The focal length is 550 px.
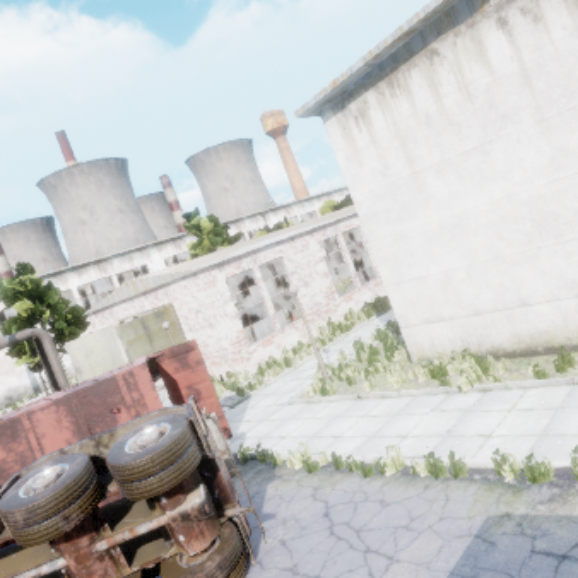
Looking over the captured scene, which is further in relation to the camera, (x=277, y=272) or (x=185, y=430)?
(x=277, y=272)

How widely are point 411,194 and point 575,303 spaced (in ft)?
15.8

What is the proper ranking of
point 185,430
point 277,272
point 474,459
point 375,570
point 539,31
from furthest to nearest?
point 277,272
point 539,31
point 474,459
point 185,430
point 375,570

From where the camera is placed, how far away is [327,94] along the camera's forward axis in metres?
14.3

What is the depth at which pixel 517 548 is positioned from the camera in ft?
23.3

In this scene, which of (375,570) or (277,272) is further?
(277,272)

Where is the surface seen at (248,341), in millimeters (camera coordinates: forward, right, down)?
(25840, -1746, 2307)

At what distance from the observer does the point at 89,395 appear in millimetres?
14313

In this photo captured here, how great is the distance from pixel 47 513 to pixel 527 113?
11471 mm

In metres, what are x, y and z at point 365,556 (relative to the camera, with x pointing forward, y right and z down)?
(8.31, 1.16, 3.90)

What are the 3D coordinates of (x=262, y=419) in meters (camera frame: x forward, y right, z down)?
(17.05, -0.72, 3.88)

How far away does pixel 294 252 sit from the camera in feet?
88.7

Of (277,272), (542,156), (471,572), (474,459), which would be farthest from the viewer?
(277,272)

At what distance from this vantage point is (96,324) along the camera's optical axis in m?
32.4

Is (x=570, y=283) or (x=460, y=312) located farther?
(x=460, y=312)

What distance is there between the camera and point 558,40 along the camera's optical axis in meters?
10.5

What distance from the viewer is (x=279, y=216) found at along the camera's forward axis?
73002 mm

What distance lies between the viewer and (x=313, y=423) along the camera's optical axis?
14.8m

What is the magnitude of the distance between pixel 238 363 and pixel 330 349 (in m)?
4.10

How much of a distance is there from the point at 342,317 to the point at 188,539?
20.0 metres

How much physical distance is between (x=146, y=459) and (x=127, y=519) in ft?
5.99

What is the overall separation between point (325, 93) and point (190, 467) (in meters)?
10.00

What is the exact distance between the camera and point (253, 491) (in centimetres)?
1219
